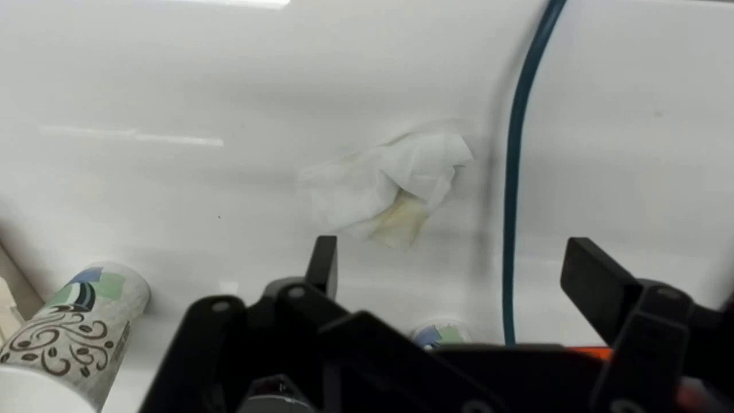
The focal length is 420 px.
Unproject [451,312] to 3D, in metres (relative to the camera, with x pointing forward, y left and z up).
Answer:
(0.393, -0.076, -0.097)

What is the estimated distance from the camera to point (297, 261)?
35.9cm

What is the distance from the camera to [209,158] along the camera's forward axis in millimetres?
304

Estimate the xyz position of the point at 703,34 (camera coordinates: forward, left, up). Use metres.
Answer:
(0.251, -0.199, 0.104)

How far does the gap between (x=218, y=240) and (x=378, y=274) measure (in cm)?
13.7

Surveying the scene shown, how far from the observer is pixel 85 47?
0.261m

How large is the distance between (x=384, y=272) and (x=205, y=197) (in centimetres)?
15.8

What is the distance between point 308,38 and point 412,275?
0.208 metres

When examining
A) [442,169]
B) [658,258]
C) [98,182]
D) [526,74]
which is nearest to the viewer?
[526,74]

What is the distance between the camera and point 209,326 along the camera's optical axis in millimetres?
100

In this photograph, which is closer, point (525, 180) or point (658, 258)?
point (525, 180)

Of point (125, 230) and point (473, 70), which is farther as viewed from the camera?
point (125, 230)

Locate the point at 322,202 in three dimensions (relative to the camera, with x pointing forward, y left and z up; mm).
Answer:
(323, 36, 5)

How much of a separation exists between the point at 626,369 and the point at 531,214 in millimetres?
262

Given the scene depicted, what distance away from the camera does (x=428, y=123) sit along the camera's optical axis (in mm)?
285

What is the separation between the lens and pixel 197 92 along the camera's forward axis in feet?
0.907

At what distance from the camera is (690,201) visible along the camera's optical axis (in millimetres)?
318

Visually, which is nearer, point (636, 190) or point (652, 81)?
point (652, 81)

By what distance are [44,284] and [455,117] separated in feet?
1.268

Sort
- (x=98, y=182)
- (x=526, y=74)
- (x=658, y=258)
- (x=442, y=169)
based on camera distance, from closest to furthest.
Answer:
(x=526, y=74) < (x=442, y=169) < (x=98, y=182) < (x=658, y=258)

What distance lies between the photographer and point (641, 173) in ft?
1.000

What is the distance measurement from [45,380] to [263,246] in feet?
0.537

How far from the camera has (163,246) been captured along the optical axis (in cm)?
35.3
